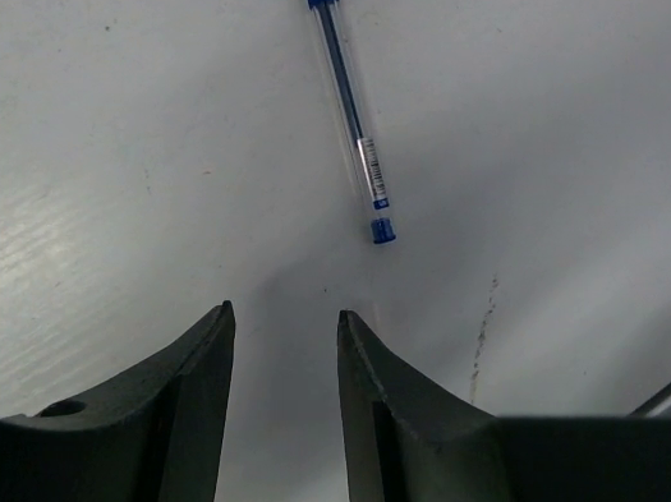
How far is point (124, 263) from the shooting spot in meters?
0.16

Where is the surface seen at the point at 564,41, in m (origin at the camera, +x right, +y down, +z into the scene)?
(0.086, -0.079, 0.195)

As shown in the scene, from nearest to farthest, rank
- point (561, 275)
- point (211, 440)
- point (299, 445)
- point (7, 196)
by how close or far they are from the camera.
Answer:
point (211, 440) < point (7, 196) < point (299, 445) < point (561, 275)

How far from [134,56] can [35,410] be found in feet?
0.40

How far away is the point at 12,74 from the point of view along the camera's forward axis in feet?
0.49

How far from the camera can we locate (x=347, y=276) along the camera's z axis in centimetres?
18.0

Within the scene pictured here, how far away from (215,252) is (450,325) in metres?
0.09

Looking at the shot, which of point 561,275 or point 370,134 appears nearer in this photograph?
point 370,134

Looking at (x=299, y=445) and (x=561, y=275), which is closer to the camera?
(x=299, y=445)

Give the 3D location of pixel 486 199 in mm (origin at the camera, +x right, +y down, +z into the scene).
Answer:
(56, -19, 191)

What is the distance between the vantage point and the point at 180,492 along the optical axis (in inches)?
3.39

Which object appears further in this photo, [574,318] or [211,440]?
[574,318]

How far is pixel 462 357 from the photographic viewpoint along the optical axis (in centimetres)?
19.2

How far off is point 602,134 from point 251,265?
14.5cm

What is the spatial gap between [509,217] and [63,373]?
0.551 feet

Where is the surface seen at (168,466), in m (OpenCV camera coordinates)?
(-0.027, 0.035, 0.078)

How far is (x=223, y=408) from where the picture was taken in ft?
0.42

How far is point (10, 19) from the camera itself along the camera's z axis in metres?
0.15

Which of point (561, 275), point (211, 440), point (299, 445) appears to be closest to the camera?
point (211, 440)

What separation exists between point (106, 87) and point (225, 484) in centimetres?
14.1

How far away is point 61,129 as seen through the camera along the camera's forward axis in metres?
0.15

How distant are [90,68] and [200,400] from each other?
0.12m

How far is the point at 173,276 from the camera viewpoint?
0.543 ft
